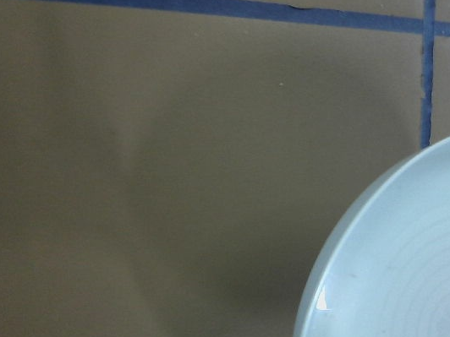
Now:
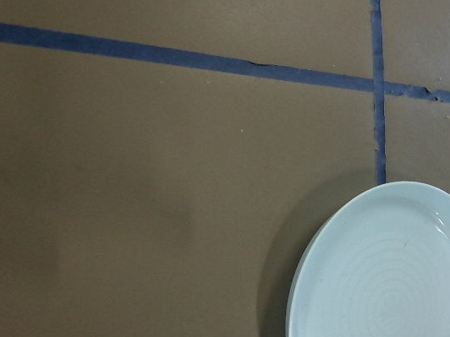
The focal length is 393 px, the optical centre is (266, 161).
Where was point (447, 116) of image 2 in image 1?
out of view
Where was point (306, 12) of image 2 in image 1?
out of view
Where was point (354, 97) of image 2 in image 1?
[401, 40]
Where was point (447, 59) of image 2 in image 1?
out of view
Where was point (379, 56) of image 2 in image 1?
out of view
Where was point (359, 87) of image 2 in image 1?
[406, 28]
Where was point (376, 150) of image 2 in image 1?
[423, 99]
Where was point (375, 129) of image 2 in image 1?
[422, 75]
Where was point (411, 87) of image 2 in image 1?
out of view
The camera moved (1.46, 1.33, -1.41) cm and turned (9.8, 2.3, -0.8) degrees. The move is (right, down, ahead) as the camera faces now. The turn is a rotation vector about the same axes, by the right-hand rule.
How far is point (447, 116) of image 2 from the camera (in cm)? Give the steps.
Same point in image 1: out of view, so can't triangulate
Depth by eye ≈ 31.9 cm
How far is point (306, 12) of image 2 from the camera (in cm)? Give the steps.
Same point in image 1: out of view, so can't triangulate
Depth by eye ≈ 27.2 cm
